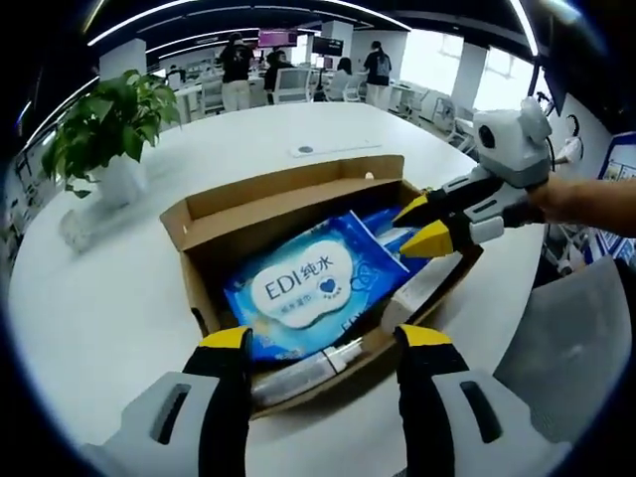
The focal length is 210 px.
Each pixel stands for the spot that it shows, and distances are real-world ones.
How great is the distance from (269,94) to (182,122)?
1.251 m

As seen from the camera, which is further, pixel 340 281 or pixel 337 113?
pixel 337 113

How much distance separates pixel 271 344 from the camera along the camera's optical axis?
177 mm

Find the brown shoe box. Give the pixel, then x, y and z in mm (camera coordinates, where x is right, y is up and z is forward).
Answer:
(194, 283), at (-113, -40, 153)

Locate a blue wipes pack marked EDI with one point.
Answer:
[318, 288]

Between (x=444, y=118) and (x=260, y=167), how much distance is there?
515.5 cm

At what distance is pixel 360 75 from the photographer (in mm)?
2639

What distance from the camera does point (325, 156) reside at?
1.626 ft

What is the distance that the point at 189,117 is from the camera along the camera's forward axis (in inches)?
84.14

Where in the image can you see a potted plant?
(104, 119)

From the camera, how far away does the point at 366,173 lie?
35.0cm

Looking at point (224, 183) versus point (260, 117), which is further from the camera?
point (260, 117)

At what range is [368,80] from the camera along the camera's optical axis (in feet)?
9.495

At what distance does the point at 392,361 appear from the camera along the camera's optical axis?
7.78 inches

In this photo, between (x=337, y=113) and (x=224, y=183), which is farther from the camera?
(x=337, y=113)

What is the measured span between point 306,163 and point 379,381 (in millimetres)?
438

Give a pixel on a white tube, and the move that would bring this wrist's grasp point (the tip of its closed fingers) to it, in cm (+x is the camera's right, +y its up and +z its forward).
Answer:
(298,373), offset (-2.2, -7.0, 3.4)

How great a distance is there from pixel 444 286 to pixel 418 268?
37mm

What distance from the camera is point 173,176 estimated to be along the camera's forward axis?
400 millimetres

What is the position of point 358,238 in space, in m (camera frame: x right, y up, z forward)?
(0.035, -0.002, 0.225)

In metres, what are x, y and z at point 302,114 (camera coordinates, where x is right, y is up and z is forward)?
(-0.095, 0.503, 0.761)

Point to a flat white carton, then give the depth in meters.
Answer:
(422, 288), 0.190 meters

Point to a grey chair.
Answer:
(576, 338)
